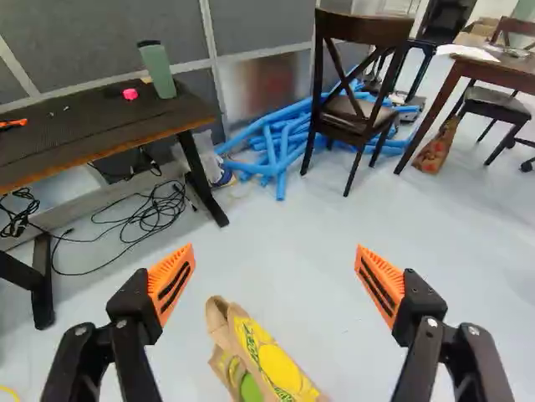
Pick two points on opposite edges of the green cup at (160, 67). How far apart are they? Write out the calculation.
Real span: about 8.2 cm
Endpoints: (148, 72), (169, 64)
Apparent span = sqrt((169 - 148)^2 + (72 - 64)^2) = 22 px
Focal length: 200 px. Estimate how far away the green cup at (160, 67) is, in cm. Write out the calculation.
Depth = focal length * real span / apparent span = 200 * 8.2 / 22 = 74.5 cm
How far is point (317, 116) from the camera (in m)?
1.18
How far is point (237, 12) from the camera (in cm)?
111.4
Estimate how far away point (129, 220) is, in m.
1.21
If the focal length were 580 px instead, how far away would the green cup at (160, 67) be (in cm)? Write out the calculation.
Depth = focal length * real span / apparent span = 580 * 8.2 / 22 = 216.2 cm
